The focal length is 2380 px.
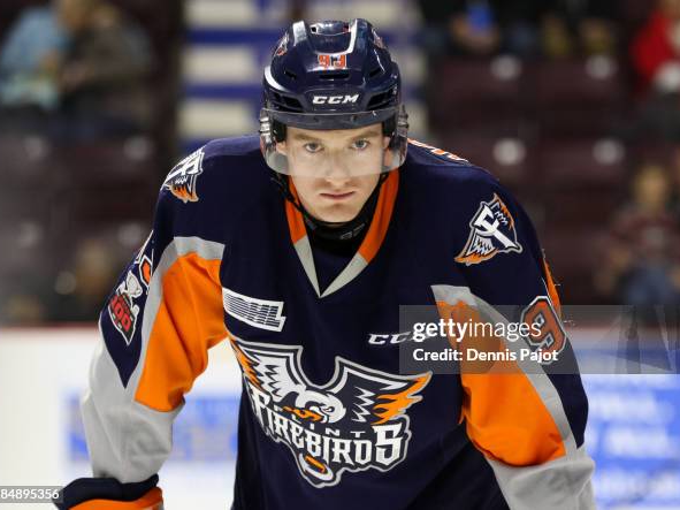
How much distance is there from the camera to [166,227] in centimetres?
470

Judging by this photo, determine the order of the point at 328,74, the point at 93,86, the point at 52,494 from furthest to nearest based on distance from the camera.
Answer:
the point at 93,86 > the point at 52,494 > the point at 328,74

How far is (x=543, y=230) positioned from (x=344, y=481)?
809 centimetres

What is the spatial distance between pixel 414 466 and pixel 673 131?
8.35 metres

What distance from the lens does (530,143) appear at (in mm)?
13400

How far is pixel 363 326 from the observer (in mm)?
4496

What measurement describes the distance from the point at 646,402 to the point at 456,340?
8.83 feet

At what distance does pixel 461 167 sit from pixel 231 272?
497 millimetres

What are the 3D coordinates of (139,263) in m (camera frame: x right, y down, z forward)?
(-0.40, 0.02, 4.80)

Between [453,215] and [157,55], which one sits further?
[157,55]

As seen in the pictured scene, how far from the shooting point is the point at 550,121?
44.6ft

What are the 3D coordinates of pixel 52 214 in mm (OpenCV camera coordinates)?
(-1534, -215, 12677)

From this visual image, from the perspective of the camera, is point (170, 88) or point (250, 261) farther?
point (170, 88)

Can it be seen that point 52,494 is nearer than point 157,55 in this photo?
Yes

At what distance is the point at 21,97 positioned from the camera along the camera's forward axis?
1275cm

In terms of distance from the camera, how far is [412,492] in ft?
15.9

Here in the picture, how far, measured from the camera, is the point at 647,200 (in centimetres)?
1204

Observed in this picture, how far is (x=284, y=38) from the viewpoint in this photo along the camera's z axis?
452 cm

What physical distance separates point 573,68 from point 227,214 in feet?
30.2

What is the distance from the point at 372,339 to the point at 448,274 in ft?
0.79

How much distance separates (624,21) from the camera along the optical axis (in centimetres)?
1410

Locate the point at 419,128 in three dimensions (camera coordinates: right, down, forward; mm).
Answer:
(454, -724, 13602)

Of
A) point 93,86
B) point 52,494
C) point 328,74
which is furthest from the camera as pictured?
point 93,86
